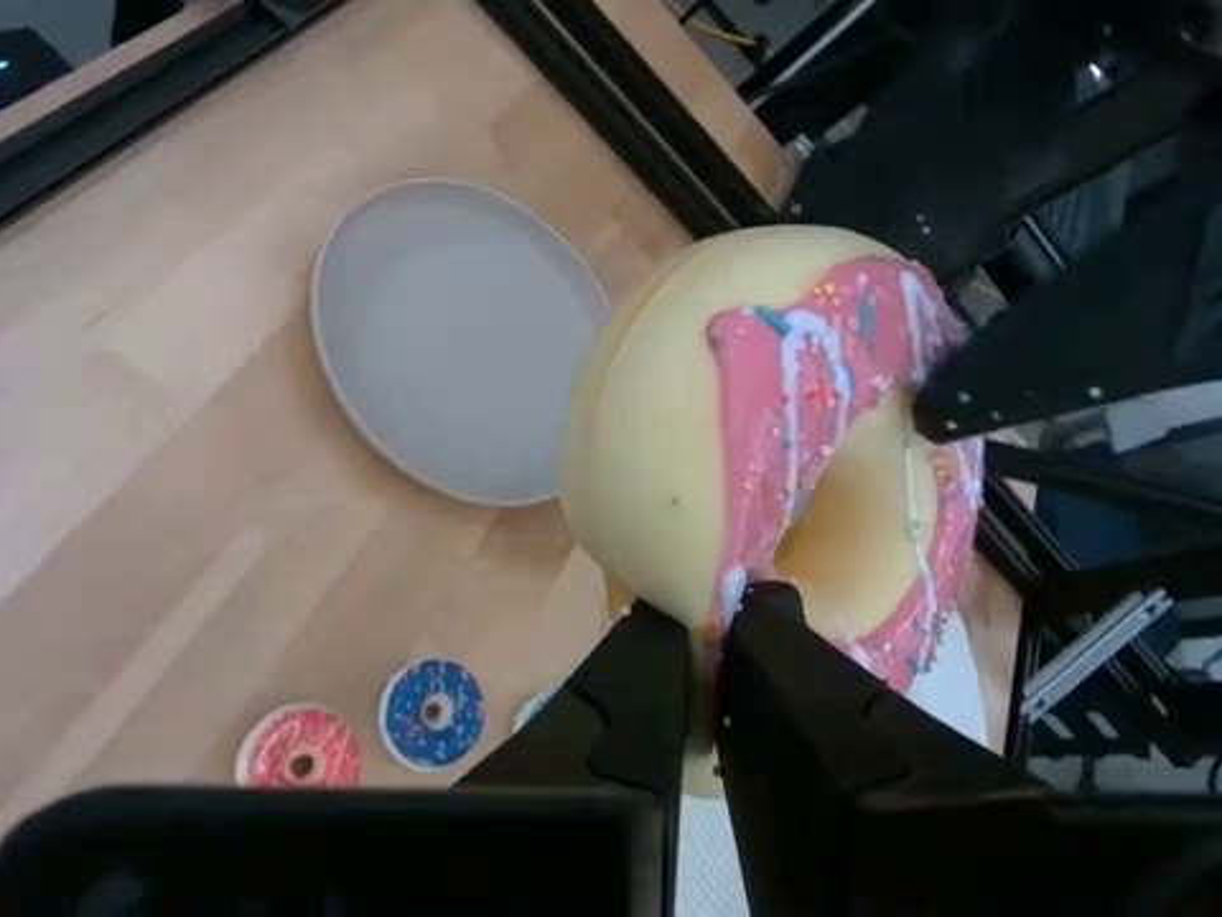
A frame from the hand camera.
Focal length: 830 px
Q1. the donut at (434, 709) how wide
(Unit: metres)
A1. About 0.046 metres, judging by the image.

